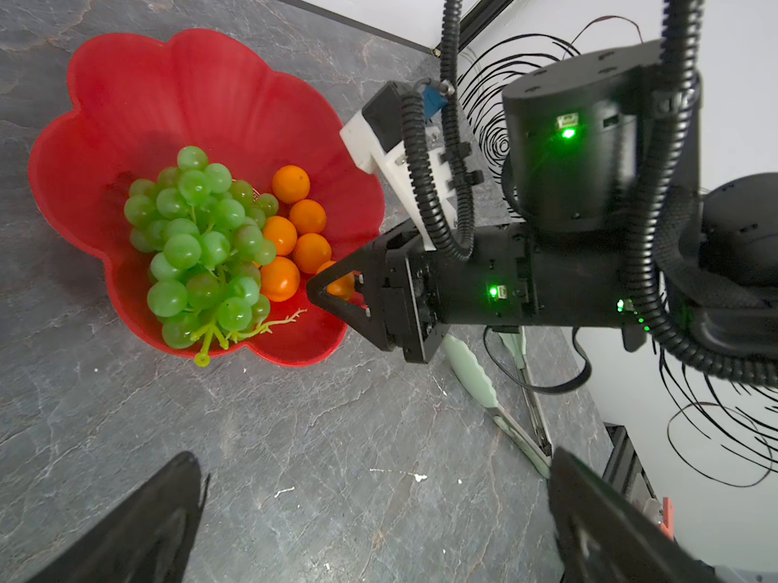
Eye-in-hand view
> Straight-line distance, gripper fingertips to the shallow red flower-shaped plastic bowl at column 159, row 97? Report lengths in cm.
29.3
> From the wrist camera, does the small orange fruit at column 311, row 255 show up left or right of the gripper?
left
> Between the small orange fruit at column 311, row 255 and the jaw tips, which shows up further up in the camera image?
the small orange fruit at column 311, row 255
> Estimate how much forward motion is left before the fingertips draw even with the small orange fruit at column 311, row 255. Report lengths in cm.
22.1
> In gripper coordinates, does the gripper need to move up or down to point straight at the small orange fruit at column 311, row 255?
down
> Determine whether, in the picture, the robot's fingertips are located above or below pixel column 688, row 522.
above
